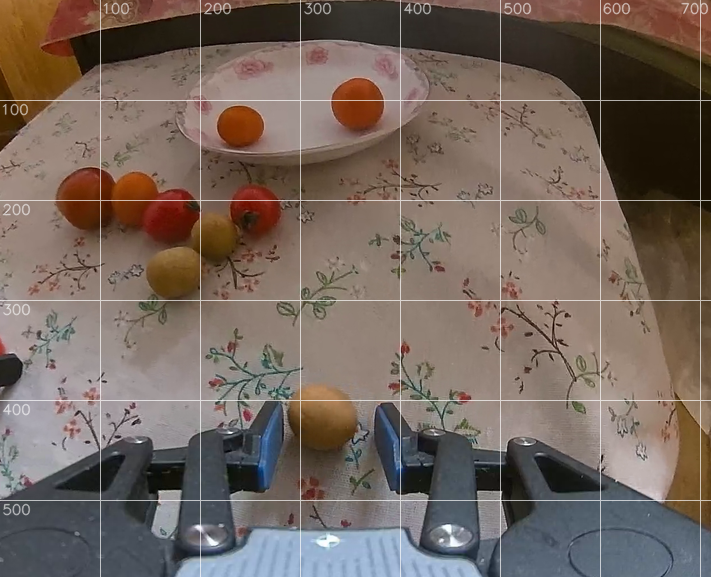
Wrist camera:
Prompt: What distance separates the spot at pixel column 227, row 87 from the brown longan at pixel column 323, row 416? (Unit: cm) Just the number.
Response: 29.0

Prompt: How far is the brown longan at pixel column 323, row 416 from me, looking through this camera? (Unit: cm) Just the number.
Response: 13.3

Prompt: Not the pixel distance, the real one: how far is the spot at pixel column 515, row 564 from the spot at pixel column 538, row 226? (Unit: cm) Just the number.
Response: 21.2

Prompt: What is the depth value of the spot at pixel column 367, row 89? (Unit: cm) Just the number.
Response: 25.6

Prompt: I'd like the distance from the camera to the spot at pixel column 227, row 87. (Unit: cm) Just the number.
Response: 30.8

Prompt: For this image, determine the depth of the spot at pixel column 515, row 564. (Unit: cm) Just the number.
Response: 4.7

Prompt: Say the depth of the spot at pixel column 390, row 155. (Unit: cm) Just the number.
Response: 27.2

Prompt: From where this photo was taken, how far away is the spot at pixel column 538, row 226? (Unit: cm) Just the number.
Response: 22.6

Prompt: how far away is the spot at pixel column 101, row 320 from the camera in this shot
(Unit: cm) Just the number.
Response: 20.0

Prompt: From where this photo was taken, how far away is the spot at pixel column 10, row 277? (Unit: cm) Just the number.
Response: 22.0

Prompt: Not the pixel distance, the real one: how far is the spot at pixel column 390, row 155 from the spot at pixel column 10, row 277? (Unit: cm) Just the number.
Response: 28.1

